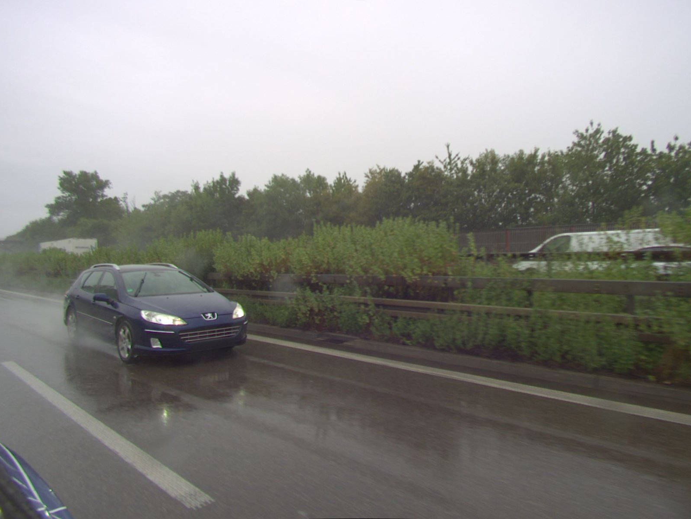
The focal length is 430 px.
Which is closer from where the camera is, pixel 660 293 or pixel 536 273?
pixel 660 293

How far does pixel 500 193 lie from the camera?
30.3 m

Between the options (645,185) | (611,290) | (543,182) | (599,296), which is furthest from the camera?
(543,182)

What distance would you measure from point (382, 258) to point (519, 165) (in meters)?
24.8

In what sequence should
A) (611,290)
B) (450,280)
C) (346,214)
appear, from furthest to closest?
(346,214)
(450,280)
(611,290)

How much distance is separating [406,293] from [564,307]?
2.89 m

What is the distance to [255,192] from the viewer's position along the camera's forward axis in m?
56.0

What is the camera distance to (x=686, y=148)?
80.0ft

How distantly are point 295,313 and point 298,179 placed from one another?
42.2m

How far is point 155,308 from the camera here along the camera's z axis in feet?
26.9

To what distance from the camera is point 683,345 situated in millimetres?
4986

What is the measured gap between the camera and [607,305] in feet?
17.6

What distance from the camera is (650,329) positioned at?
187 inches

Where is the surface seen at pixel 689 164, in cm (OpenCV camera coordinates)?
(1944, -519, 2351)

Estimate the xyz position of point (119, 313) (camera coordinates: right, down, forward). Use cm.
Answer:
(-403, 93, 789)

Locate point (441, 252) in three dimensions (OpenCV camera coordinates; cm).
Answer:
(167, -12, 743)

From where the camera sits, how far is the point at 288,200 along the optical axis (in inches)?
1812

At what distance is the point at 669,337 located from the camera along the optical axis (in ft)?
15.8

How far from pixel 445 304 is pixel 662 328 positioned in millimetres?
2978

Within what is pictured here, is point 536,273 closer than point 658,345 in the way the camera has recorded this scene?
No

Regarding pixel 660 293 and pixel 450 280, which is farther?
pixel 450 280

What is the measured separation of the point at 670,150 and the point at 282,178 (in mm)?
37894

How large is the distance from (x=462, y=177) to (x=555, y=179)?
6.10 m
